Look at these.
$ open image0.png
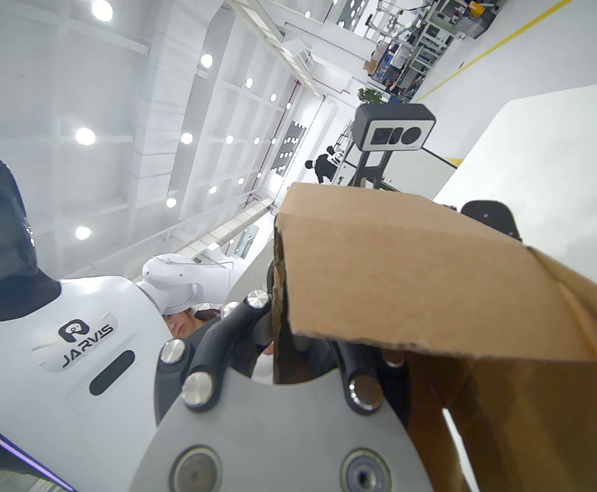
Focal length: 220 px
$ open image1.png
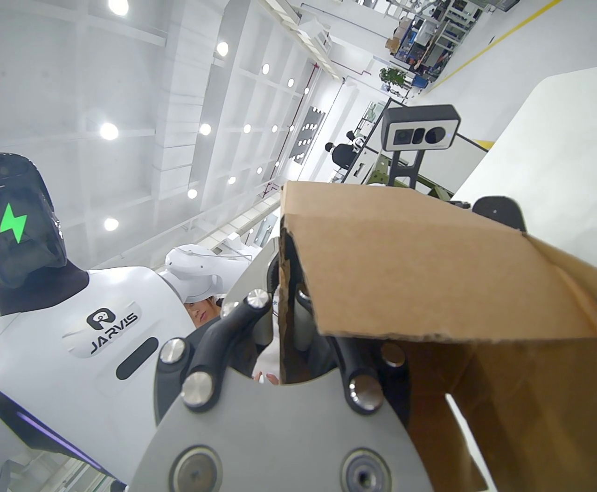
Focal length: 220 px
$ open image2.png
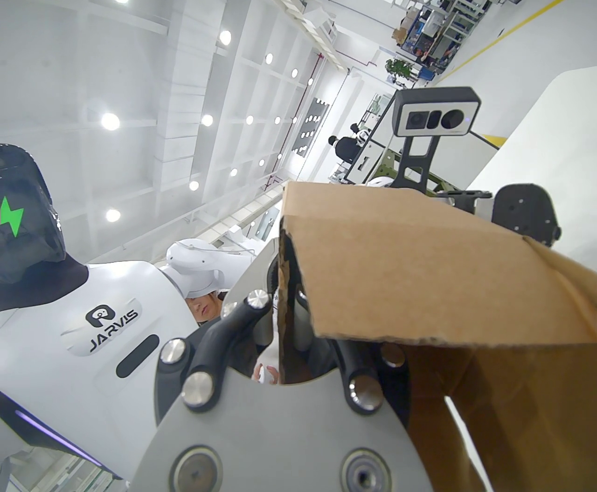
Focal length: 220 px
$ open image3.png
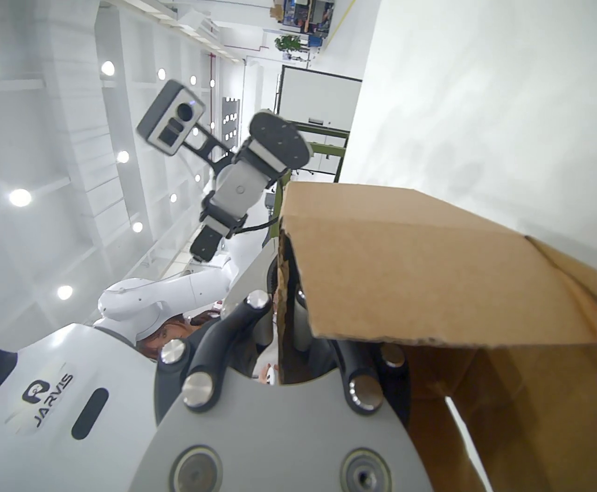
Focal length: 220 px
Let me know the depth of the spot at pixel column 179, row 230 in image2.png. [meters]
4.96 m
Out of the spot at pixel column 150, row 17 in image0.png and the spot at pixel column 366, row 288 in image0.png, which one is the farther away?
The spot at pixel column 150, row 17 in image0.png
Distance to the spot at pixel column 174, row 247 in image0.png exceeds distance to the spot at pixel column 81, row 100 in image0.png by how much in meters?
2.39 m
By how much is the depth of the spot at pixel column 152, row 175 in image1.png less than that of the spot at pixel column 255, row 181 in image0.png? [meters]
2.60 m
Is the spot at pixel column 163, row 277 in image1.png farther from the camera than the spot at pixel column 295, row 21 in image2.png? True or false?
False
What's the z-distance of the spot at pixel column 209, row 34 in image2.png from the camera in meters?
3.57 m
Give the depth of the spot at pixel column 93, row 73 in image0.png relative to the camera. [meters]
2.64 m
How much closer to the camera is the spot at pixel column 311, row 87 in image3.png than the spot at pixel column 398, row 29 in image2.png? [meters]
2.00 m
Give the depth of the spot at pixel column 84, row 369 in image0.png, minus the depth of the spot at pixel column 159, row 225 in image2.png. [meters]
-4.31 m
